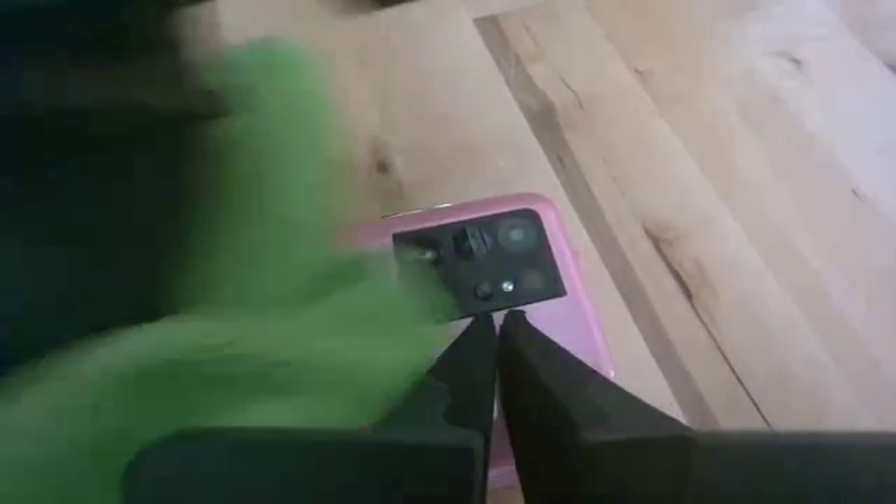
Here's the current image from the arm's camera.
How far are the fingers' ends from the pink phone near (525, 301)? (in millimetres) 12 mm
